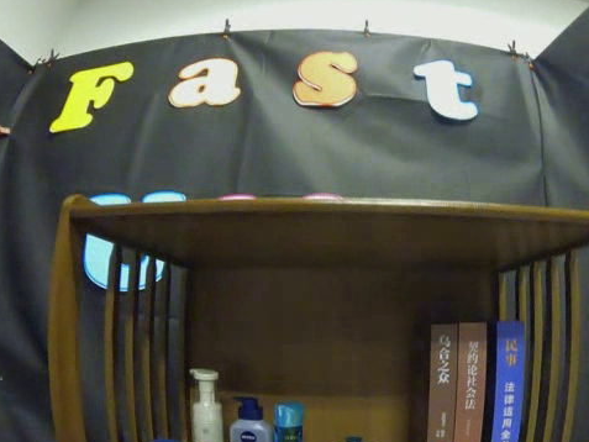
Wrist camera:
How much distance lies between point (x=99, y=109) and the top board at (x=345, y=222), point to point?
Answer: 1.29 meters or so.
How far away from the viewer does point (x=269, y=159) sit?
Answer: Looks like 1.23 meters.
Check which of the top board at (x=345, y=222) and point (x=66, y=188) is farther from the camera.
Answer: I'd go with point (x=66, y=188).
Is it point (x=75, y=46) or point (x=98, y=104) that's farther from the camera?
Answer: Looks like point (x=75, y=46).
